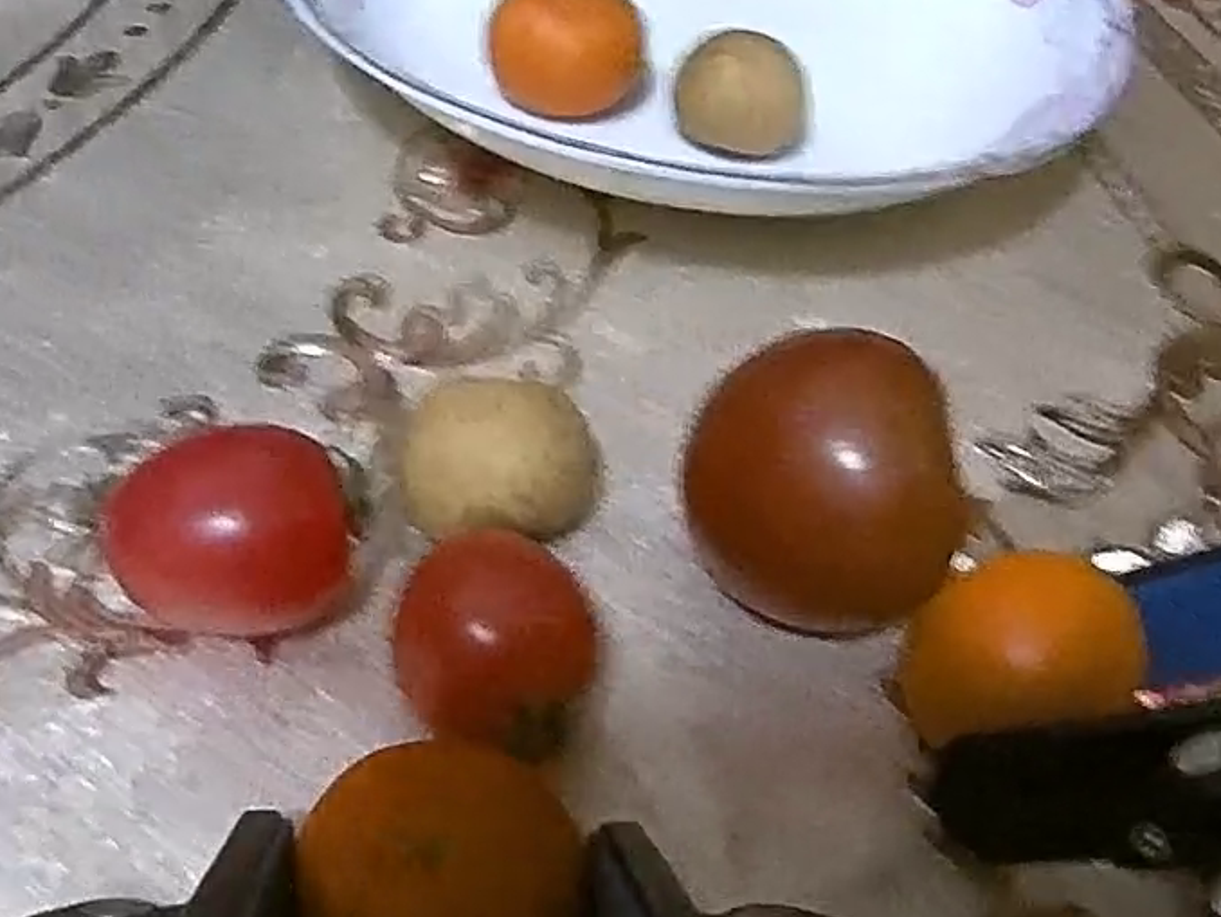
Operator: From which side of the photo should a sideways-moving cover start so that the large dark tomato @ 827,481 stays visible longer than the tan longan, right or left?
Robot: left
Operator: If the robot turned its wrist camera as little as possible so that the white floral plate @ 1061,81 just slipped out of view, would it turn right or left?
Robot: left
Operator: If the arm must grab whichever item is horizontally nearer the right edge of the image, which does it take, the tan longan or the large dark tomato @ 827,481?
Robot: the large dark tomato
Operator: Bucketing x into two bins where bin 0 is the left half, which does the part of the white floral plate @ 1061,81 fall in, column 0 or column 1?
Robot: column 1
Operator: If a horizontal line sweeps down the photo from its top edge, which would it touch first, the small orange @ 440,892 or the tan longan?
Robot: the tan longan
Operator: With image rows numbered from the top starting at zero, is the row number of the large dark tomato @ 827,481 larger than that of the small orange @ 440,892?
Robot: no
